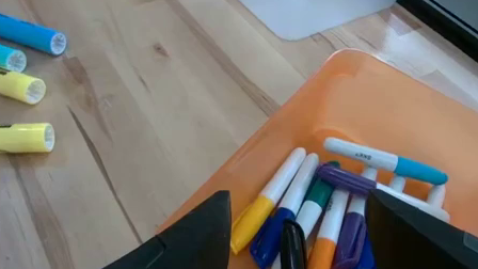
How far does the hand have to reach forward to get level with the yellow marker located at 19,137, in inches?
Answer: 4.1 in
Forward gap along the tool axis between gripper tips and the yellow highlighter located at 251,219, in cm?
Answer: 8.3 cm
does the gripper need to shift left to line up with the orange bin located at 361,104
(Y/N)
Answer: N
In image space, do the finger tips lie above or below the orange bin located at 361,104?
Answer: below
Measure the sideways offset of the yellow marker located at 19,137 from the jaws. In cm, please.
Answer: left 16.6 cm
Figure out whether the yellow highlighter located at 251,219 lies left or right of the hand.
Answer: left
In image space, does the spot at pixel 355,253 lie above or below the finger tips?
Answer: below
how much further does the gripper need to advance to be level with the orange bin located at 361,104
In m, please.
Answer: 0.149 m
